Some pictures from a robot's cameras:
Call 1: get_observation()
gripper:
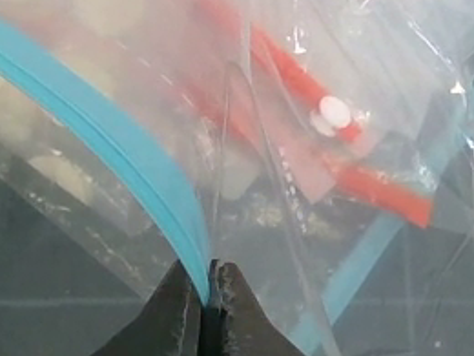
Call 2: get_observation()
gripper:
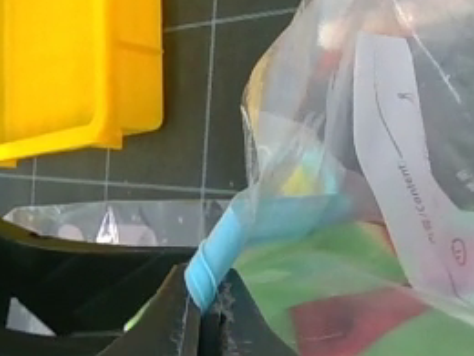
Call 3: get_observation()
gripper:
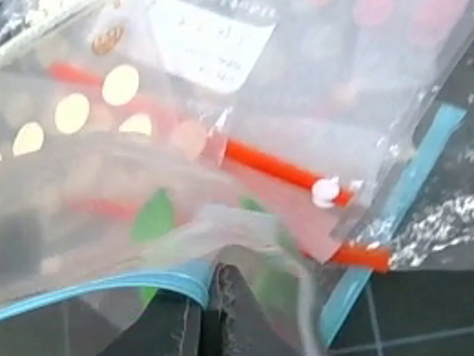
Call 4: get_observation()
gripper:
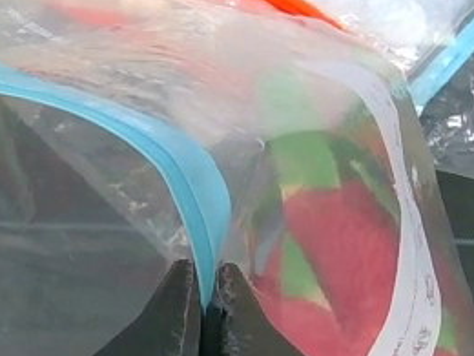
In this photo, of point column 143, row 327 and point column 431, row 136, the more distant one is point column 431, row 136.
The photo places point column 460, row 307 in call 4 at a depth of 36.5 cm.
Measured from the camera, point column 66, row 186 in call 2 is 56.7 cm away.
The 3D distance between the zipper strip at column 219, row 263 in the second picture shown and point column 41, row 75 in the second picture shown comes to 50.2 cm.
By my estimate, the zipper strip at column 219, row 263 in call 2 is 13.1 cm from the camera.
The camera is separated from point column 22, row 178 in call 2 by 61.5 cm.
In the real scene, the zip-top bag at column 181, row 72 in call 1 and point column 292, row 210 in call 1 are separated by 7.6 cm, point to point.
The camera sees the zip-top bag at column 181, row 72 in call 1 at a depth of 30.4 cm.
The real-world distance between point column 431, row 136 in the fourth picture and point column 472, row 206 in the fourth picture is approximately 4.3 cm.
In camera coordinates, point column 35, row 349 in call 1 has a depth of 28.7 cm.
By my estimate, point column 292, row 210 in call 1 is 31.2 cm from the camera.
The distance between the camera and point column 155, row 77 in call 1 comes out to 29.9 cm.
